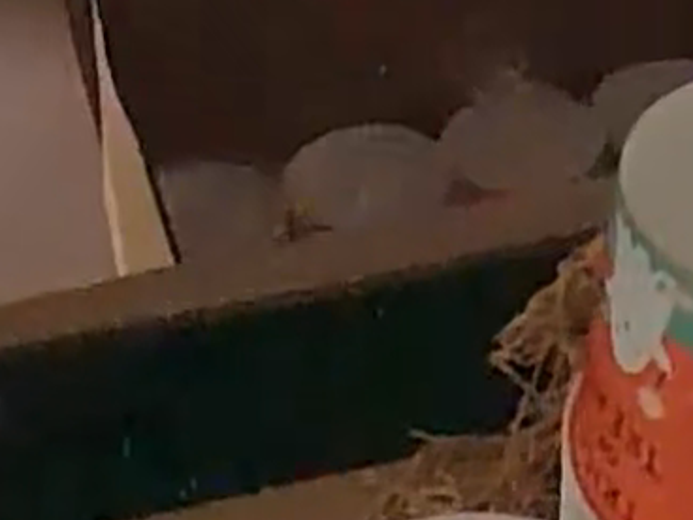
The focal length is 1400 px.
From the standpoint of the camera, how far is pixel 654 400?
0.45m

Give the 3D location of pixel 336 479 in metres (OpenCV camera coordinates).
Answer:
(-0.005, 0.114, 0.724)

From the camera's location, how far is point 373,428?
0.80m

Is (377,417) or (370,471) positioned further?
(377,417)

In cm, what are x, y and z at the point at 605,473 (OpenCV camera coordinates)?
(9.2, 7.6, 48.8)

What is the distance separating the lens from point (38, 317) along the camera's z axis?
2.690 ft

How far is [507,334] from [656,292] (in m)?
0.33

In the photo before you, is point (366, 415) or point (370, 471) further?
point (366, 415)

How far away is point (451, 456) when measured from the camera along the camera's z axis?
2.315 ft

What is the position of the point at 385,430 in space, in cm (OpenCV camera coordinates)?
(2.3, 9.8, 79.8)

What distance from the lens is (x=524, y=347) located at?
29.67 inches

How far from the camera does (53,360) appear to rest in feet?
2.70

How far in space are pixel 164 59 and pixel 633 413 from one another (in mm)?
643

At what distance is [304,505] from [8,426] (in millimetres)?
198

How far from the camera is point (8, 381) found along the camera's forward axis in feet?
2.71

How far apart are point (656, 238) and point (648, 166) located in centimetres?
3.3

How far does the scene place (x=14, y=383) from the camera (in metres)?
0.82

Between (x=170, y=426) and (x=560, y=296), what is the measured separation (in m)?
0.24

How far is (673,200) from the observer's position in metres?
0.45

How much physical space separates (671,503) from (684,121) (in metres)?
0.13
